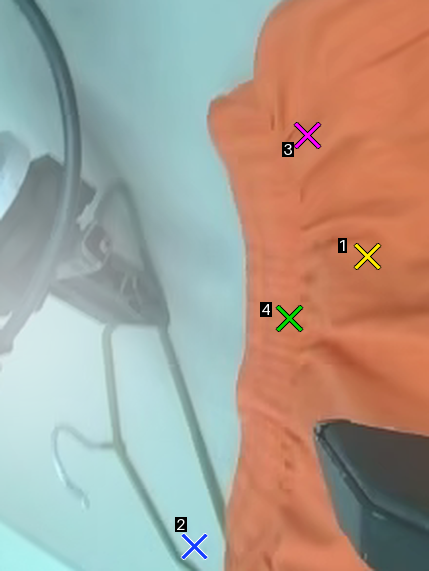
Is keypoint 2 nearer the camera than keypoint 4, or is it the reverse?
Of keypoint 4 and keypoint 2, the one nearer the lens is keypoint 4.

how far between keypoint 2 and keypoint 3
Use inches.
The vector from keypoint 2 to keypoint 3 has a length of 10.0 inches.

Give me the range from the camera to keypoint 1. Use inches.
Keypoint 1 sits 10.2 inches from the camera.

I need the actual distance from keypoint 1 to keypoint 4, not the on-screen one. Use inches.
Between keypoint 1 and keypoint 4, the distance is 2.0 inches.

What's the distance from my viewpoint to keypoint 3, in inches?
Keypoint 3 lies at roughly 10.2 inches from the camera.

